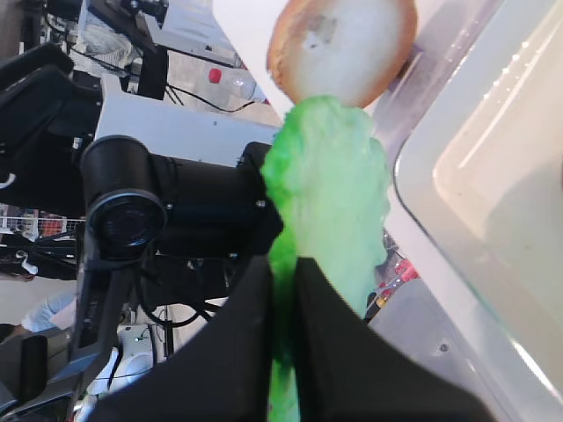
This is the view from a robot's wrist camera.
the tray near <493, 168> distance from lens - 24 cm
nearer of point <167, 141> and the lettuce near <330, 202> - the lettuce near <330, 202>
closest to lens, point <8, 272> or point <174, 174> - point <174, 174>
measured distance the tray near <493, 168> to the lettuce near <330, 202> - 15 cm
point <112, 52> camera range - 262 cm
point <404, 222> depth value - 29 cm
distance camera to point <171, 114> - 90 cm
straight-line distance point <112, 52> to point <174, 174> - 256 cm
